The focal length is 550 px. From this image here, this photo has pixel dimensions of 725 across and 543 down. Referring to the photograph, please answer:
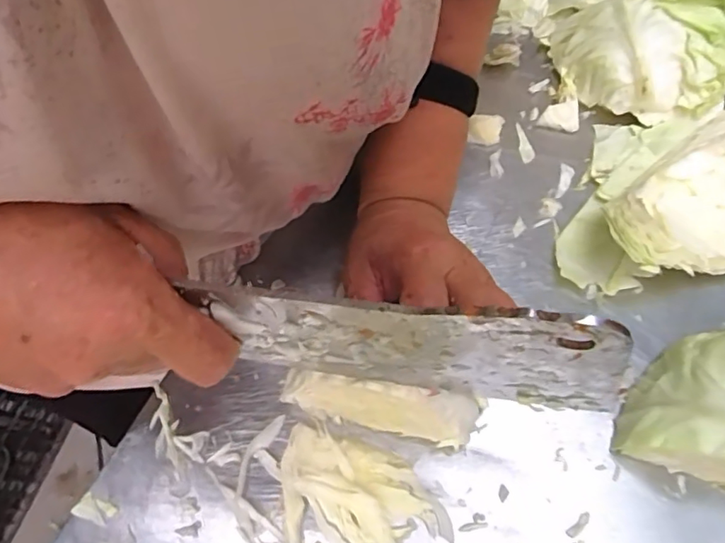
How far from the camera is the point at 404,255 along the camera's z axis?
10.80 inches

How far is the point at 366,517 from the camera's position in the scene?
292mm

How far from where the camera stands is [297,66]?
18.5 centimetres

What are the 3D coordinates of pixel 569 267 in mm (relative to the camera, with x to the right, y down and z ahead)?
(137, -3, 350)

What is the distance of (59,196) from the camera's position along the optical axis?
17.6cm

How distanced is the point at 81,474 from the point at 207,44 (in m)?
1.14

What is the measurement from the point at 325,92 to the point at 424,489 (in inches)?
8.56

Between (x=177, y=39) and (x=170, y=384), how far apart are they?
232 mm

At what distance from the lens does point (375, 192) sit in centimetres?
32.8

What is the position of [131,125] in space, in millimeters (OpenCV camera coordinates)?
(-78, -50, 194)

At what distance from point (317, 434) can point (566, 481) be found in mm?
143

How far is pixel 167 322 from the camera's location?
0.20 meters

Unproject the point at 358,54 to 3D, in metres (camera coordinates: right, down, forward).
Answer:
(-0.001, -0.078, 0.195)

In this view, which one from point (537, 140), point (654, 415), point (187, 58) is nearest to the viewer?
point (187, 58)

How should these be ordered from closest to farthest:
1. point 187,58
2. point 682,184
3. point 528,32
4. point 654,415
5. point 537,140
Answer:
point 187,58, point 654,415, point 682,184, point 537,140, point 528,32

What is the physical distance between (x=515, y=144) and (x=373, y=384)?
22.6cm

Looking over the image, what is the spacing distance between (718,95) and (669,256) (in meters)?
0.17

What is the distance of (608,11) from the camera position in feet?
1.29

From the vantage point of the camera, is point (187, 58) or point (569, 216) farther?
point (569, 216)

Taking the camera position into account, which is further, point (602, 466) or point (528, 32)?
point (528, 32)

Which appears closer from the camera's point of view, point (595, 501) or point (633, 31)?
point (595, 501)

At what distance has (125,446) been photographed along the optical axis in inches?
13.00

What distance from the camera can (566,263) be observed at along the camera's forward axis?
0.35 meters
